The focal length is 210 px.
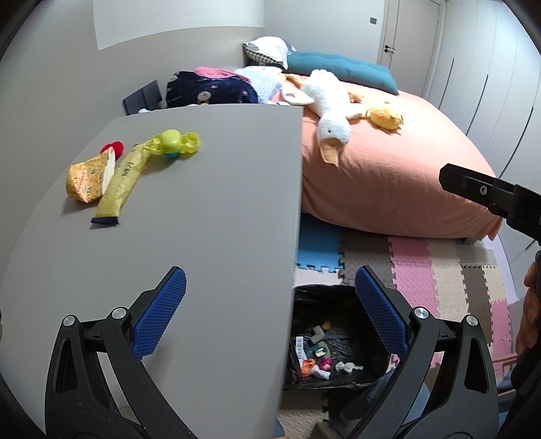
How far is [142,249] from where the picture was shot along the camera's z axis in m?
0.17

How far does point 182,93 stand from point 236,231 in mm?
578

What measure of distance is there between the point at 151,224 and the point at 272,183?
0.455 ft

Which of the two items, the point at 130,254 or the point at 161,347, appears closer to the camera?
the point at 161,347

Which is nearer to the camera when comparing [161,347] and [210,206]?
[161,347]

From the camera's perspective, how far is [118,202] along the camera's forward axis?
194mm

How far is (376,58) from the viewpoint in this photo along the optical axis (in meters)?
2.00

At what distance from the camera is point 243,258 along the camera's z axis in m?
0.17

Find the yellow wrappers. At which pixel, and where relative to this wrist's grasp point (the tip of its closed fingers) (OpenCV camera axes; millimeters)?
(101,181), offset (-232, -82, 81)

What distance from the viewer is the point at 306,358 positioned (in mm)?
660

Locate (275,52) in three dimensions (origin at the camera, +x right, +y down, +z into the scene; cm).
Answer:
(2.3, -137.8, 137.3)

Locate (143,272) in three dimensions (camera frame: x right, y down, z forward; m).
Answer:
(-0.116, 0.051, 0.158)

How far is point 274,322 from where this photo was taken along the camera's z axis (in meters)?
0.14

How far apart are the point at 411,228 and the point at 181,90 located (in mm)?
1219

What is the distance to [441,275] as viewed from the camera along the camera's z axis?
87.3 centimetres

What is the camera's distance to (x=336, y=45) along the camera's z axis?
1970 mm

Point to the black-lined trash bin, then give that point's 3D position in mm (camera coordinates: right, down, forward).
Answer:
(333, 341), at (249, 514, 712)

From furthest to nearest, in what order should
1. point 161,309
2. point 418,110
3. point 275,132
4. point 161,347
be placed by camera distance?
1. point 418,110
2. point 275,132
3. point 161,347
4. point 161,309

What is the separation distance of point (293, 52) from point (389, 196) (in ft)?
5.50
